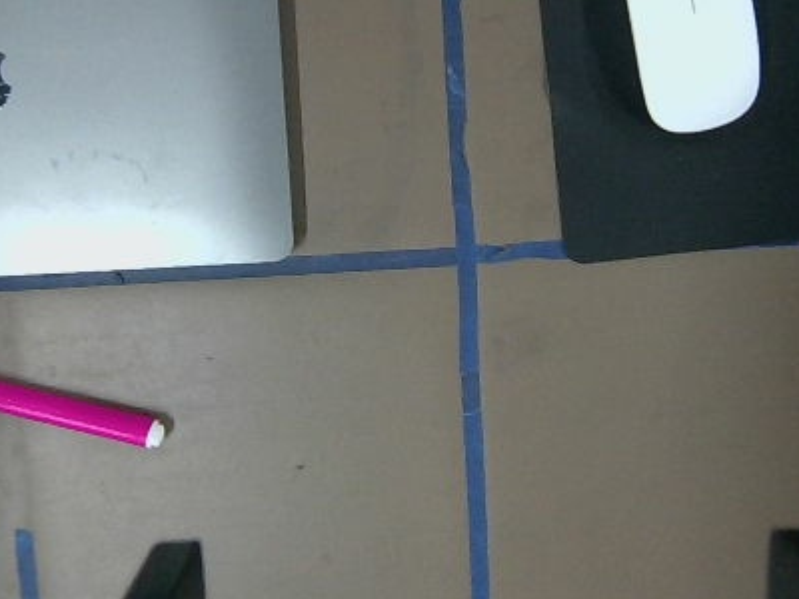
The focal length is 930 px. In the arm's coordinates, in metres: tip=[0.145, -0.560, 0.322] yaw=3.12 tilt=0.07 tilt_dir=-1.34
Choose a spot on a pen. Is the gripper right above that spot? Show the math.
Pen: at (0, 396)
Where the gripper would land: (449, 306)
Gap right in the picture ≈ -0.236 m
Gap up in the picture ≈ -0.041 m
Picture right, in the arm's axes = (cos(yaw), sin(yaw)) = (cos(3.12), sin(3.12)) = (-1.000, 0.022)
Picture up, in the arm's axes = (-sin(yaw), cos(yaw)) = (-0.022, -1.000)
Move = gap right × picture right + gap up × picture up = -0.236 × (-1.000, 0.022) + (-0.041) × (-0.022, -1.000) = (0.237, 0.036) m
New position = tip + move = (0.145, -0.560) + (0.237, 0.036) = (0.382, -0.524) m
Distance to move = √(0.237² + 0.036²) = 0.240 m
Lined up (within 0.02 m)? 0.240 ≥ 0.02, so no
